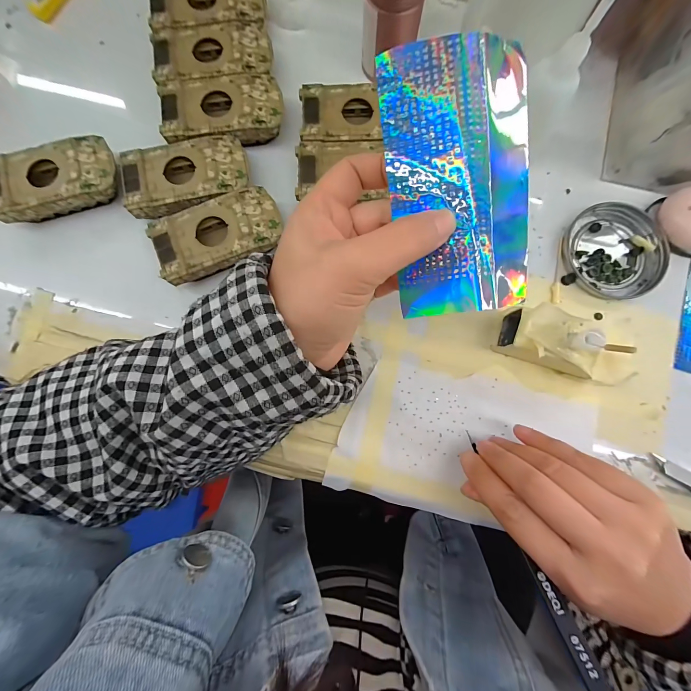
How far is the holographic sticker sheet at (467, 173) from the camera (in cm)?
14.5
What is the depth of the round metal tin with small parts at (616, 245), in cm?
24.1
